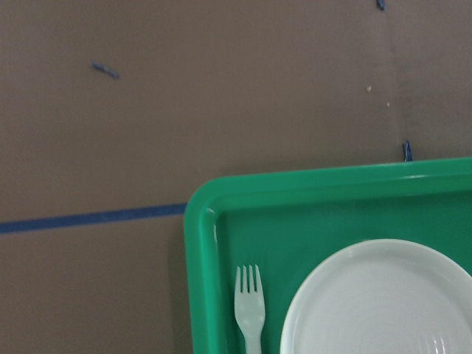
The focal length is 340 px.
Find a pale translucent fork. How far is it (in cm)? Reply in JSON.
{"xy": [249, 307], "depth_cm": 29.1}
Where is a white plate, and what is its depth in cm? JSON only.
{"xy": [384, 296], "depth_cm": 29.3}
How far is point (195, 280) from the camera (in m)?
0.269
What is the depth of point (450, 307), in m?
0.292
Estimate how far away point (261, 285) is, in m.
0.299
